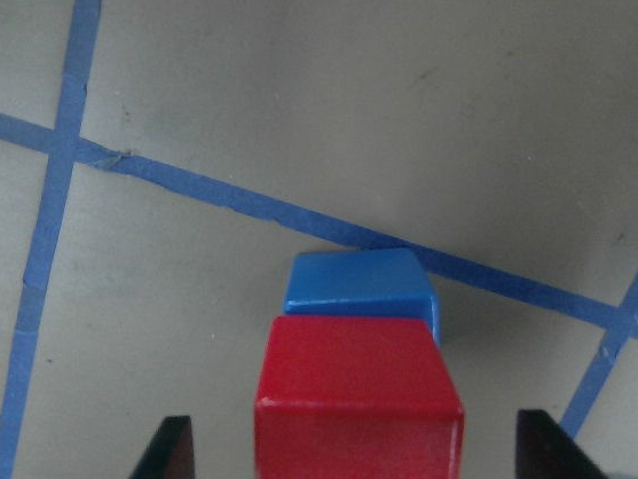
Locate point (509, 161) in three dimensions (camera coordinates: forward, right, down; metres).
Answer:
(0.204, 0.073, -0.030)

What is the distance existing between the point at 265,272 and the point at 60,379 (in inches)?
4.16

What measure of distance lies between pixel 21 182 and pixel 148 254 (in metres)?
0.06

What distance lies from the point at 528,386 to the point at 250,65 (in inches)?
6.97

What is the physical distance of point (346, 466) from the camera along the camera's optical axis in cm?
12.8

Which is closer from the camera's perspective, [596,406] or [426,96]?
[426,96]

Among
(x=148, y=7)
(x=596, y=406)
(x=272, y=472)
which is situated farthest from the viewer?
(x=596, y=406)

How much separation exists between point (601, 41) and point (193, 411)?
22.3 centimetres

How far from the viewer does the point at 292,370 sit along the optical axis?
138mm

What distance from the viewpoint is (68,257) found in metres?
0.22

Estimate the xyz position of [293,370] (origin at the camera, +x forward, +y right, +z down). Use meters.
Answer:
(0.138, -0.007, 0.034)

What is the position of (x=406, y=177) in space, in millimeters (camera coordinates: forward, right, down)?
(206, 34, -24)

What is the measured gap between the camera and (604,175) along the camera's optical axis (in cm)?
20.5

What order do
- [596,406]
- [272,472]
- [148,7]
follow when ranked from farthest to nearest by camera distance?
[596,406], [148,7], [272,472]

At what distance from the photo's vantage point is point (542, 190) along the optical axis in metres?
0.21

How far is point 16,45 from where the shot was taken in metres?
0.20

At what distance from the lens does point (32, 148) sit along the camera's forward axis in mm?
206

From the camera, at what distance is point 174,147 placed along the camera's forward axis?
205 mm

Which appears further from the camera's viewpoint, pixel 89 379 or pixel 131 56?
pixel 89 379

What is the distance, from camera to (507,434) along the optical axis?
23.8 centimetres

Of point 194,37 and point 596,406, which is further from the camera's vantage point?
point 596,406

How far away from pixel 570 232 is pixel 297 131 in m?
0.12

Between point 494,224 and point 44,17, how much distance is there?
0.616ft
